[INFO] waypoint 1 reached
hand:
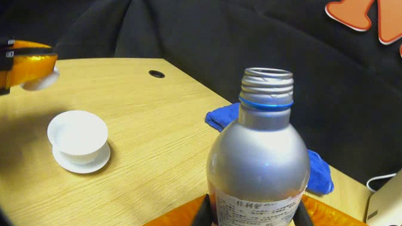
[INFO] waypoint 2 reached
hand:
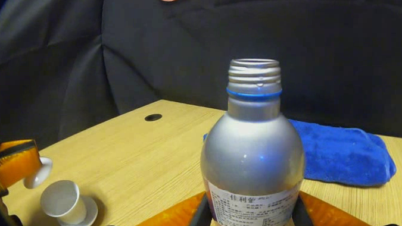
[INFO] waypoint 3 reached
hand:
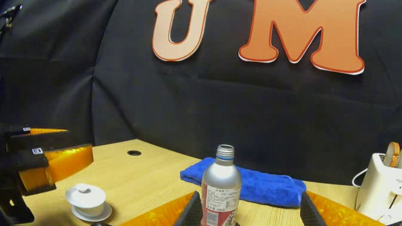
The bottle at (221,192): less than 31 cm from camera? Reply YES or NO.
YES
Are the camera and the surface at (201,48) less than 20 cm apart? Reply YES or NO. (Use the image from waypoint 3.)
NO
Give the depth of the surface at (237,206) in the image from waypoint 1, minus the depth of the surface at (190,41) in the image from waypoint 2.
-36.7 cm
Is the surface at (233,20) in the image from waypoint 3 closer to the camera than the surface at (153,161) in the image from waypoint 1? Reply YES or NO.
NO
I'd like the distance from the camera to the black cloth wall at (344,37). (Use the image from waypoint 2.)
21.6 cm
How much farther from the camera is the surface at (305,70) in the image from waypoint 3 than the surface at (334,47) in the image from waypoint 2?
17.1 cm
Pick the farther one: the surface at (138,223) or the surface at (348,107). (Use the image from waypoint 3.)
the surface at (348,107)
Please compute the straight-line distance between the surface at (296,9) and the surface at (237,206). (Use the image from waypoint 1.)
47.0 cm
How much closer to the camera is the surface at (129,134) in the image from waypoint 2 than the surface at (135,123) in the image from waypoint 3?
31.4 cm
